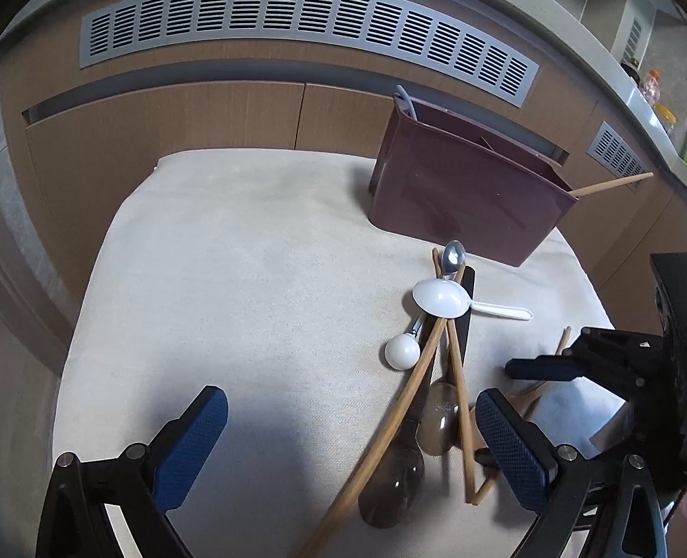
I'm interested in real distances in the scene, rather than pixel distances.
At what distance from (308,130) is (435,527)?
1.311ft

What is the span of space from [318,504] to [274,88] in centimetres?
38.0

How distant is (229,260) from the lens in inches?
7.96

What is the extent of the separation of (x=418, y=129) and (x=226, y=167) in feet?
0.682

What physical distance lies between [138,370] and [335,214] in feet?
0.661

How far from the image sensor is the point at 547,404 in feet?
0.565

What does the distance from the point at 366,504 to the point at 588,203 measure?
0.680 meters

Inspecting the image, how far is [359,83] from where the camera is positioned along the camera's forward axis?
0.298 m

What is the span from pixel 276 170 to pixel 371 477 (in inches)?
11.45

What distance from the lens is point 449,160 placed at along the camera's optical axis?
0.199 metres

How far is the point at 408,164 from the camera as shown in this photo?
20.7 cm

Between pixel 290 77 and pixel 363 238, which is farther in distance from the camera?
pixel 290 77

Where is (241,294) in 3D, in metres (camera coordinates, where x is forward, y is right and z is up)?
(0.186, -0.067, -0.009)

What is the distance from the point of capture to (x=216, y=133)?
1.019 ft

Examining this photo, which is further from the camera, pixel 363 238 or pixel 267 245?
pixel 363 238

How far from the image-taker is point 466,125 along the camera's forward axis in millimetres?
240

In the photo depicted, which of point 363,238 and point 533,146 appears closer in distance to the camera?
point 363,238

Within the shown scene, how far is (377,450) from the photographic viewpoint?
0.131m

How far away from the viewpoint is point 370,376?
0.167 m

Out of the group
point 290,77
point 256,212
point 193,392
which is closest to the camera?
point 193,392

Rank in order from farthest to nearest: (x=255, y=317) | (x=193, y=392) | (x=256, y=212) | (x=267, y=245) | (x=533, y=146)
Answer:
1. (x=533, y=146)
2. (x=256, y=212)
3. (x=267, y=245)
4. (x=255, y=317)
5. (x=193, y=392)

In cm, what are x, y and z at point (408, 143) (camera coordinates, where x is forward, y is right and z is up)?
(19.6, 4.7, 10.0)

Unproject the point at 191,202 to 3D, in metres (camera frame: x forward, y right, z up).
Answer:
(0.239, -0.139, 0.073)
